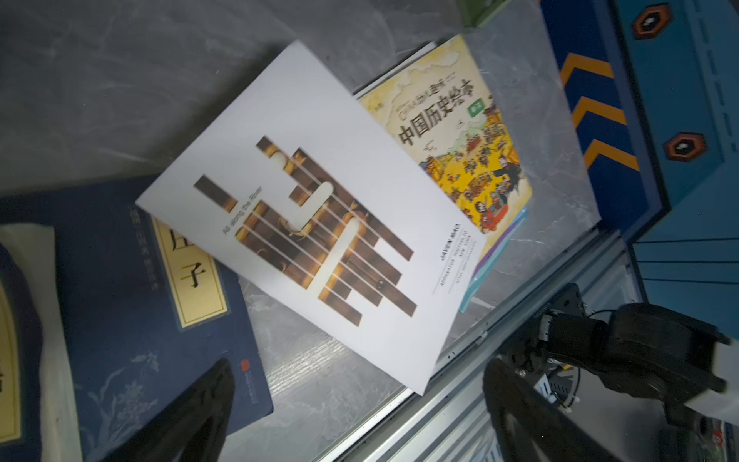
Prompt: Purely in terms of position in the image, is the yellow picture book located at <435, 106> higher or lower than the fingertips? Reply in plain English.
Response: In the image, the yellow picture book located at <435, 106> appears higher than the fingertips.

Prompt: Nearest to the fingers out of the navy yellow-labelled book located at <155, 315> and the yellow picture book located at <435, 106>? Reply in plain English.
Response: That's the navy yellow-labelled book.

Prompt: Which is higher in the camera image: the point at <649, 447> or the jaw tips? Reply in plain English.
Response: The jaw tips are higher in the camera image.

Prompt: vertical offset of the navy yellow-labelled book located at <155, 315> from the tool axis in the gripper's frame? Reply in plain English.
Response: You'd move 43 mm down.

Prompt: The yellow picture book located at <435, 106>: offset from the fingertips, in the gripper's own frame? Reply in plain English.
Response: The gripper should go 93 mm right, 67 mm up and 294 mm forward.

